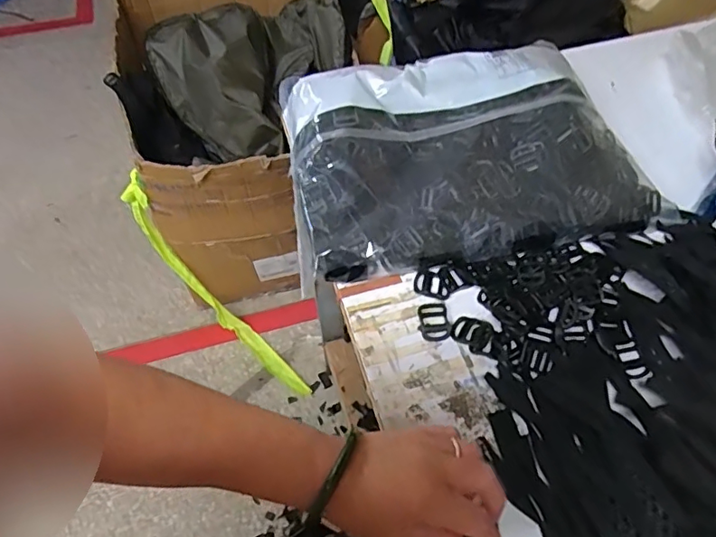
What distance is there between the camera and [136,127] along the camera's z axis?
0.959 meters

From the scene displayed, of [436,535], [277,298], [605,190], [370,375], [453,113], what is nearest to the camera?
[436,535]

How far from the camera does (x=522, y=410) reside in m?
0.454

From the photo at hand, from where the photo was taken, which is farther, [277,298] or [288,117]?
[277,298]

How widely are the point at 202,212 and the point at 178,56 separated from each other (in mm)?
343

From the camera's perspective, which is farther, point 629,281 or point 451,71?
point 451,71

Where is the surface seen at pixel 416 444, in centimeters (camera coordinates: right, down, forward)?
(4.0, 12.2, 37.3)

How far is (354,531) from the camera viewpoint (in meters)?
0.355

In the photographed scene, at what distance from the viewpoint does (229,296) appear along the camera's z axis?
51.60 inches

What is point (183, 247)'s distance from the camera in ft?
3.583

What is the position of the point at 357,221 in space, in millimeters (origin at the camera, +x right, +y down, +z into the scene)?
(0, -46, 520)

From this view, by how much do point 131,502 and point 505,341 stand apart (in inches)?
38.50

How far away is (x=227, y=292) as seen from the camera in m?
1.293

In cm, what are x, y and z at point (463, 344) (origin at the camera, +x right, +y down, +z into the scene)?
(9.5, 6.9, 49.0)

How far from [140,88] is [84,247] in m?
0.603

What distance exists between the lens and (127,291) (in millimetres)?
1283

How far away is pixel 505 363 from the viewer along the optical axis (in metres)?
0.479

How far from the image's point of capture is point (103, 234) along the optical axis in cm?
143.8

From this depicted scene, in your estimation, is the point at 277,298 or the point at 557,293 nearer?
the point at 557,293

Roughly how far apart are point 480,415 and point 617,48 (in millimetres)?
537

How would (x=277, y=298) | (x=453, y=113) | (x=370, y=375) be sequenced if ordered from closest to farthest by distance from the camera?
(x=370, y=375)
(x=453, y=113)
(x=277, y=298)

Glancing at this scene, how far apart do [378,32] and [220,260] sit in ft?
1.857

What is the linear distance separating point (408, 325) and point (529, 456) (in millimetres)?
150
